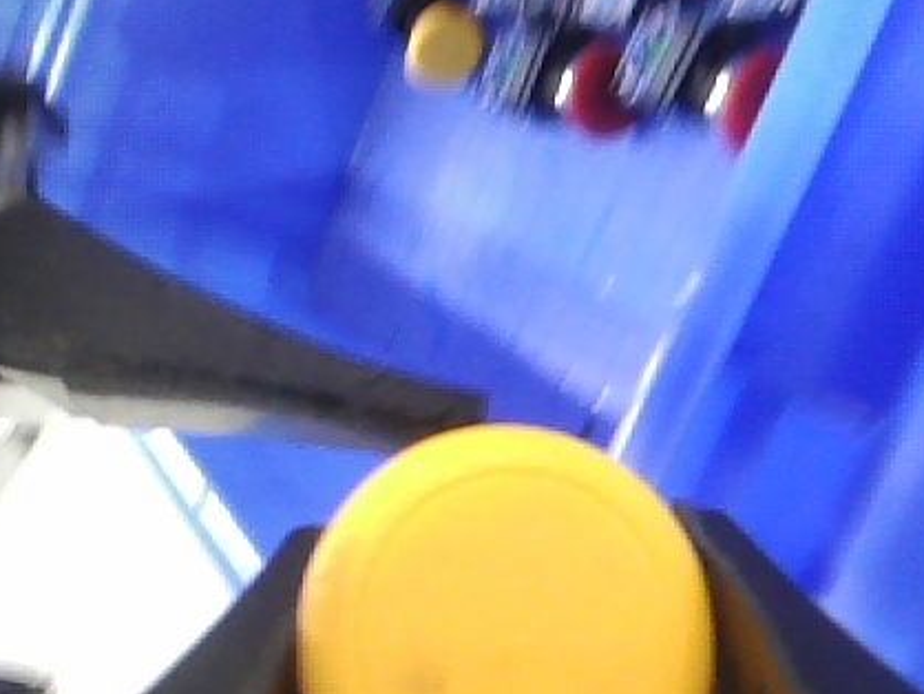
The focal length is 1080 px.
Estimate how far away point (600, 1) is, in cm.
43.8
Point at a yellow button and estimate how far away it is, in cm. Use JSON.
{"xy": [507, 608], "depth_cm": 9.3}
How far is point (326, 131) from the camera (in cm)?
60.3
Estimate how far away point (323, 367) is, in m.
0.140
